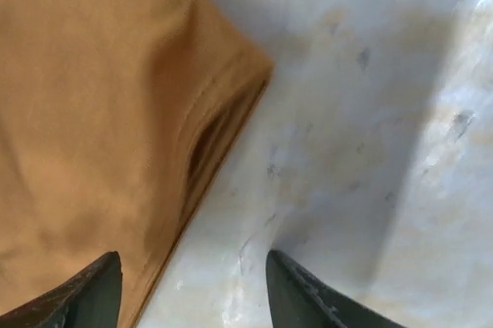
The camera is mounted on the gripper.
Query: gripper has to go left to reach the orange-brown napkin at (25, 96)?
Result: Yep.
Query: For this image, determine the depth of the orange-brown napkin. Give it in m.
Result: 0.144 m.
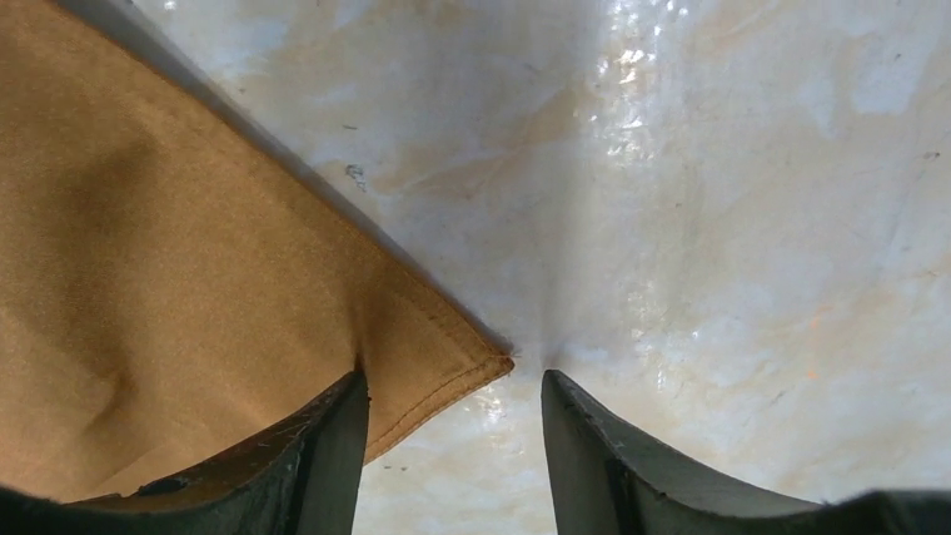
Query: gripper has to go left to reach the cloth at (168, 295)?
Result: Yep.
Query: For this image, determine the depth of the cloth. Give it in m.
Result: 0.131 m.
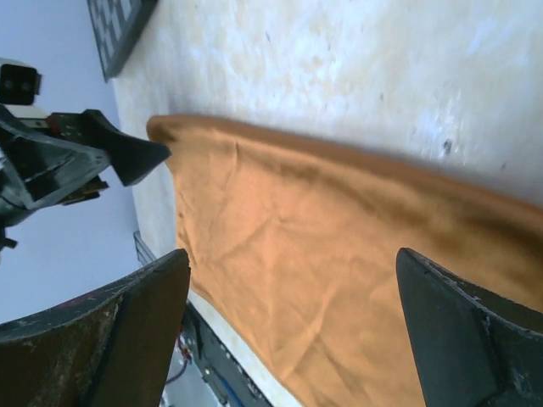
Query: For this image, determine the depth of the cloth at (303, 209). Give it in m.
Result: 0.263 m.
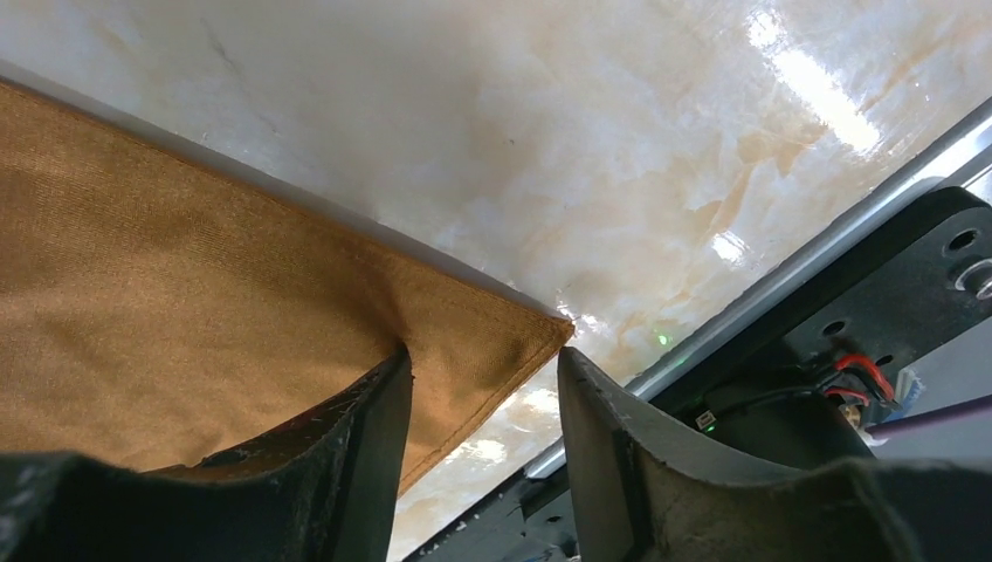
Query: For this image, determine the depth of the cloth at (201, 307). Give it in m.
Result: 0.123 m.
